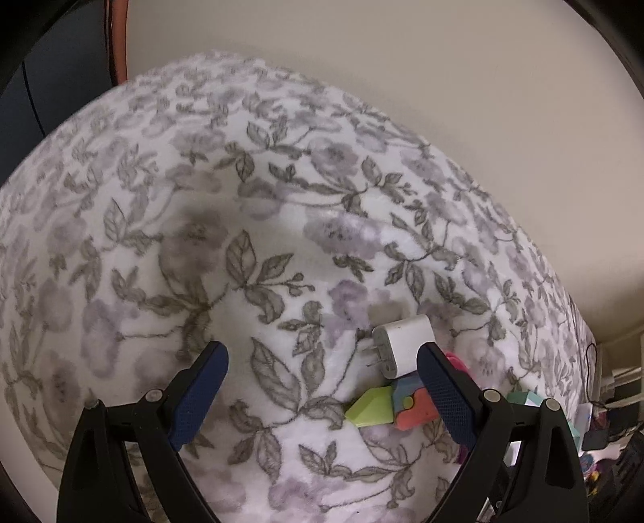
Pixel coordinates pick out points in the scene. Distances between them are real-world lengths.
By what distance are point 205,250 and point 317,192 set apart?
0.12 meters

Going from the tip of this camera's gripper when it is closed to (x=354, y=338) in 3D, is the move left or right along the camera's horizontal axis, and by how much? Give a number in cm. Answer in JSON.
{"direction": "right", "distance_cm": 2.7}

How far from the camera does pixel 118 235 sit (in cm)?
17.1

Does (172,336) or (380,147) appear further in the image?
(380,147)

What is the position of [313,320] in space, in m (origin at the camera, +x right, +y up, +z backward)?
(-0.006, -0.034, -0.189)

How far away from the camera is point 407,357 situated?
16.9 cm

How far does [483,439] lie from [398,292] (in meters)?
0.18

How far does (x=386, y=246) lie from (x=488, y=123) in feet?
1.04

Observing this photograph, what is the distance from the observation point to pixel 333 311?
196 millimetres

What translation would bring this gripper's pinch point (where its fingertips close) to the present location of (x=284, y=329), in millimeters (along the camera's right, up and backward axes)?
(-27, -5, -51)

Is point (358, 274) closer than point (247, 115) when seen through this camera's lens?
Yes

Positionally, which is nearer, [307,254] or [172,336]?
[172,336]

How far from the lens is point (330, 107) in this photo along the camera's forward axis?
0.33 metres

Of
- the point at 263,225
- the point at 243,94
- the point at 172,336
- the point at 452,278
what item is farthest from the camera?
the point at 243,94

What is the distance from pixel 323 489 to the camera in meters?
0.14

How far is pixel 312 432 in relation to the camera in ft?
0.51

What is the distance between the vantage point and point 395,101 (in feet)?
1.15

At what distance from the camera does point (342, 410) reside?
16.6cm

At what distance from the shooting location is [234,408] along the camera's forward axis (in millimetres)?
149

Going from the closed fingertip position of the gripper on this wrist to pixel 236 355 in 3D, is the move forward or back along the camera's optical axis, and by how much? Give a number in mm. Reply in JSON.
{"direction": "forward", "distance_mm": 34}

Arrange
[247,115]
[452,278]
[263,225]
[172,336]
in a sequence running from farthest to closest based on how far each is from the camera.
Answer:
[247,115], [452,278], [263,225], [172,336]

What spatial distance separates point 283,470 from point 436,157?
44.3cm

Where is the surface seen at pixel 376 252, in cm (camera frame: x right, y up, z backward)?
(5.3, 2.2, -22.9)

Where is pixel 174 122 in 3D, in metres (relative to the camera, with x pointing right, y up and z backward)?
(-0.200, 0.210, -0.243)

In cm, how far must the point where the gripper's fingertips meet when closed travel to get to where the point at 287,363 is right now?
5.6

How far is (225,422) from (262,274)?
11.7cm
